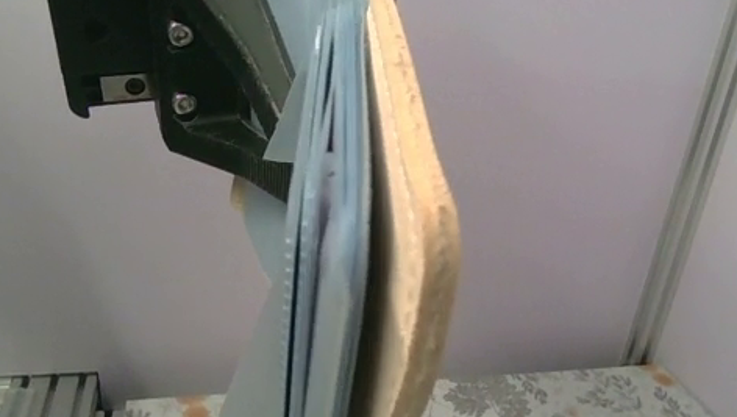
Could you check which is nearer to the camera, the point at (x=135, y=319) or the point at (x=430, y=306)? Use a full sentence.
The nearer to the camera, of the point at (x=135, y=319) and the point at (x=430, y=306), is the point at (x=430, y=306).
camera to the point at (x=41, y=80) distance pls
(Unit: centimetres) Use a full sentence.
The point at (x=41, y=80) sits 64 cm from the camera.
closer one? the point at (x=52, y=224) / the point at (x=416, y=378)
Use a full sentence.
Of the point at (x=52, y=224) and the point at (x=416, y=378), nearest the camera position is the point at (x=416, y=378).
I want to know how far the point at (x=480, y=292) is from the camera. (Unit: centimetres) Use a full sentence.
Looking through the camera, the point at (x=480, y=292) is about 85 cm away.
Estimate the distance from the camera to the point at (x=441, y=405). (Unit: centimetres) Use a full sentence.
The point at (x=441, y=405) sits 79 cm from the camera.
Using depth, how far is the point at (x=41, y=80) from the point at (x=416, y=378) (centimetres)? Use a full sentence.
The direct distance between the point at (x=41, y=80) and the point at (x=416, y=378) works out to 66 cm.
